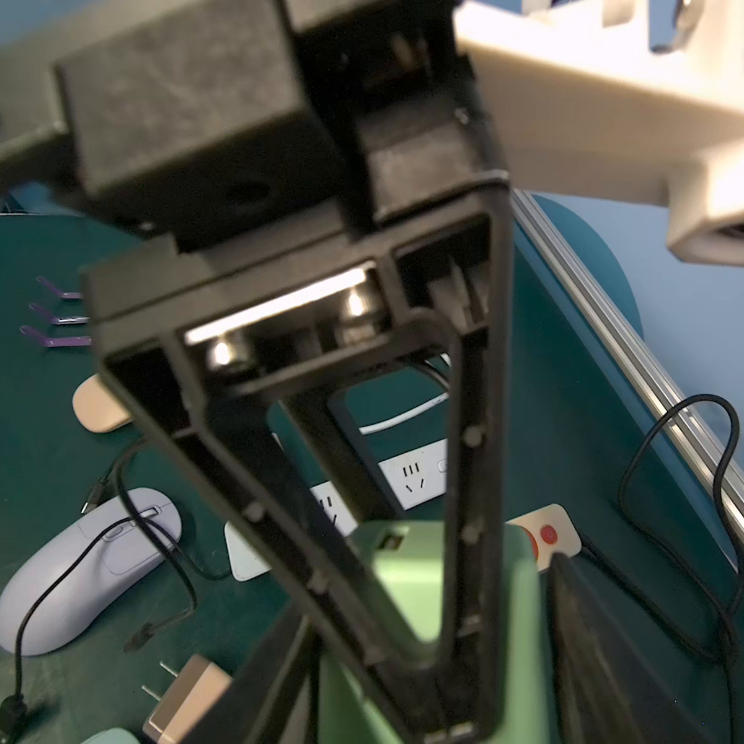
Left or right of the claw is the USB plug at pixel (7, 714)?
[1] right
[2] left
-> 2
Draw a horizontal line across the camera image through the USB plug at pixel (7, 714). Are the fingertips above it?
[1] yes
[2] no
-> 1
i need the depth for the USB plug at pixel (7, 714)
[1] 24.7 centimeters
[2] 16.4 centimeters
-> 1
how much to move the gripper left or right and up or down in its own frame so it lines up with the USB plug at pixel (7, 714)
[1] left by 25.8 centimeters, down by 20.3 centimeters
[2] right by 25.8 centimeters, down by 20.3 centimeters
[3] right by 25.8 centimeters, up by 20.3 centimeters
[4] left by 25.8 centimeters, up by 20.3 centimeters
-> 1
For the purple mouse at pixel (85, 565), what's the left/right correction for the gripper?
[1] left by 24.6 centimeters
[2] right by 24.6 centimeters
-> 1
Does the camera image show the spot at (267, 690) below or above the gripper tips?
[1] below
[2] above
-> 1
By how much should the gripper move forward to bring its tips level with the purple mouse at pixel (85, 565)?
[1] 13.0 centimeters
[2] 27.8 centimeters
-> 1
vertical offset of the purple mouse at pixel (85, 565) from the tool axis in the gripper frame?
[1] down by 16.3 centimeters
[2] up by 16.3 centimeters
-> 1
